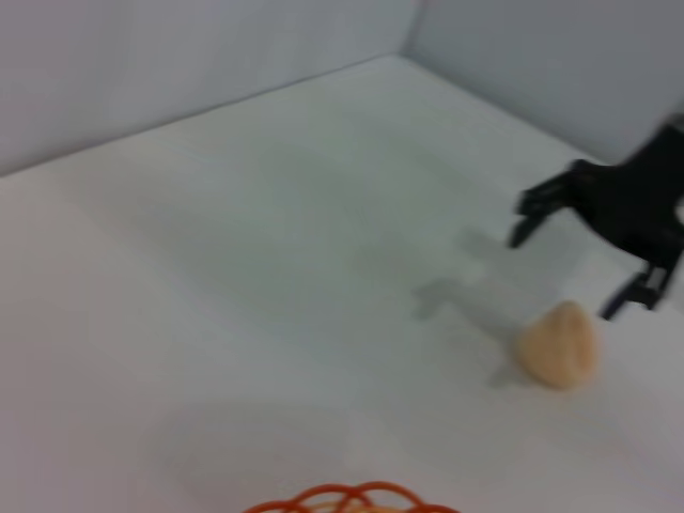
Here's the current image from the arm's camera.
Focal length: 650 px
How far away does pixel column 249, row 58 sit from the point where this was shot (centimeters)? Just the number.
62.5
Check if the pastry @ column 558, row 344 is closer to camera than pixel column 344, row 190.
Yes.
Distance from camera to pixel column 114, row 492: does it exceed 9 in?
Yes.
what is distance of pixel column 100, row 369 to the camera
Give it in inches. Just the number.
13.9
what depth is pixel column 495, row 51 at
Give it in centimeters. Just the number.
88.0
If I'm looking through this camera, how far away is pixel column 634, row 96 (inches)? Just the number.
32.4
